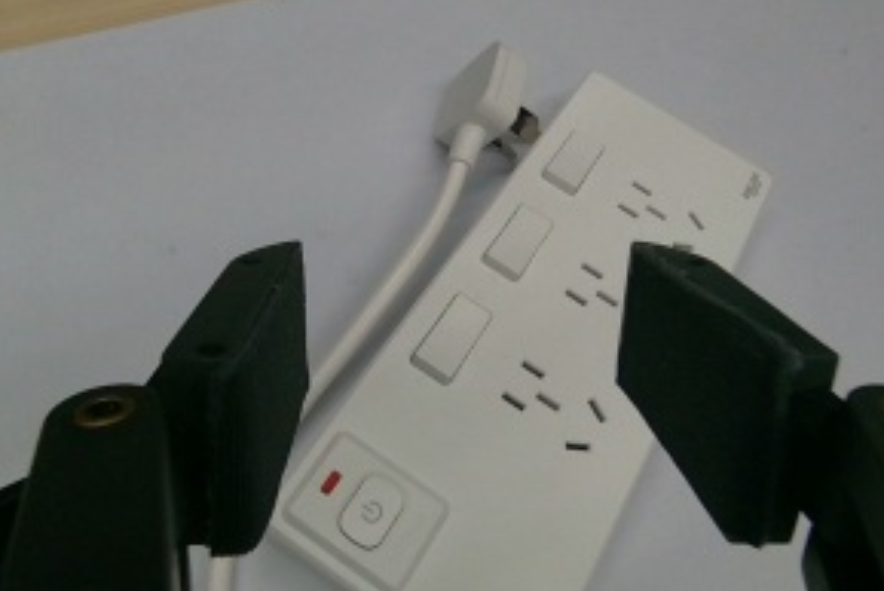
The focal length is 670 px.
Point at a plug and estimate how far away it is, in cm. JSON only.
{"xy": [478, 111], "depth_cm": 24.6}
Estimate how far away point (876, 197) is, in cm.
30.0
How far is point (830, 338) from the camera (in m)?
0.262
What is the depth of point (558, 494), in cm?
19.2
